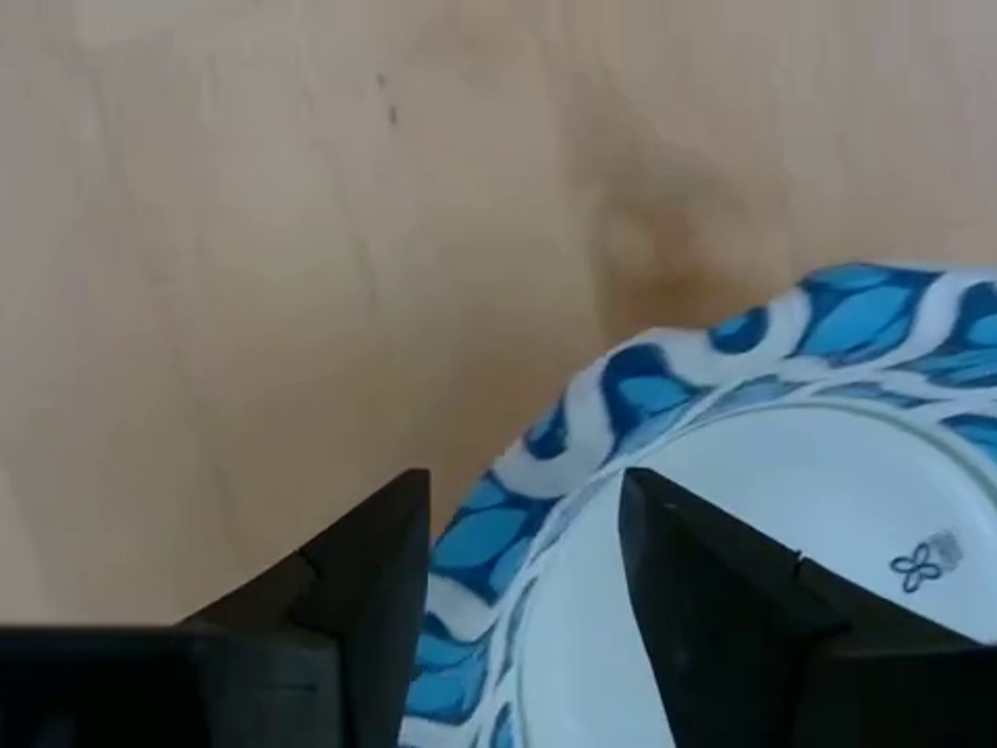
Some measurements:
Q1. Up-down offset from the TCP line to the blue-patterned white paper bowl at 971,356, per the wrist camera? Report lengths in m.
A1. 0.016 meters up

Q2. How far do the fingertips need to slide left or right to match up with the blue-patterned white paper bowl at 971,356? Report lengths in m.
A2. 0.087 meters right

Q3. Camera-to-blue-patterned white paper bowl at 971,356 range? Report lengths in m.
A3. 0.128 meters

